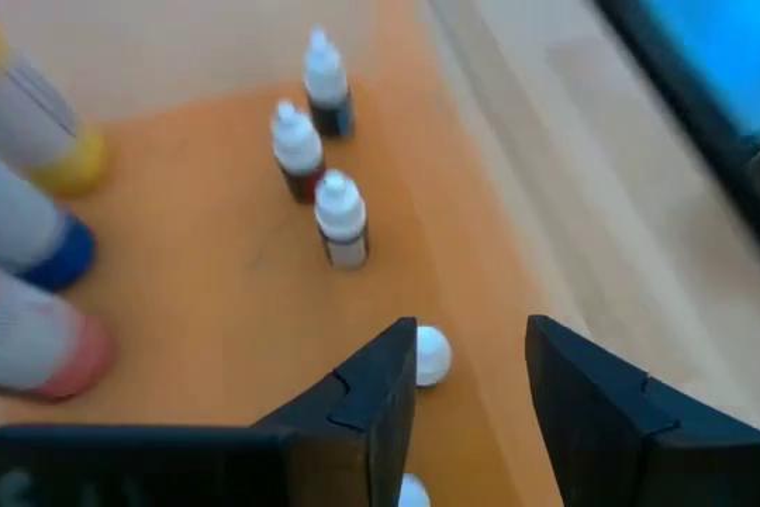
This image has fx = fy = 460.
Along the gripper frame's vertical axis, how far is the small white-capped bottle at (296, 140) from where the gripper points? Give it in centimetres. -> up: 3.9 centimeters
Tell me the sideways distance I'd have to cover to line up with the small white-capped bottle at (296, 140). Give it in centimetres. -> left: 5.5 centimeters
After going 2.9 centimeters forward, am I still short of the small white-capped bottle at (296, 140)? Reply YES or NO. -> YES
